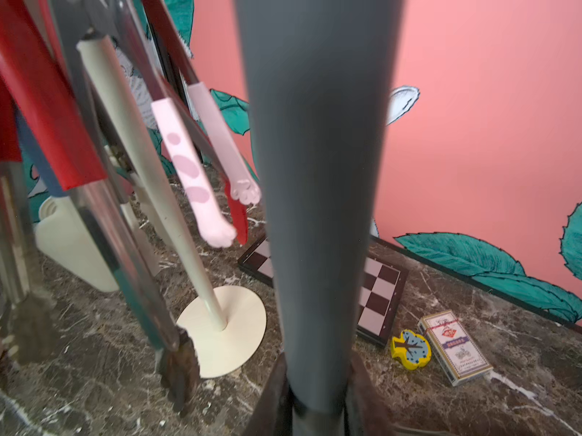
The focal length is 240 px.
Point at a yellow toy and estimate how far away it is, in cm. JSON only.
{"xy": [410, 348], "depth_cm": 36.1}
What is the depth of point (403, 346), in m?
0.363
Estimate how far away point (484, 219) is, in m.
0.443
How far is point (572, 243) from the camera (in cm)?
38.9
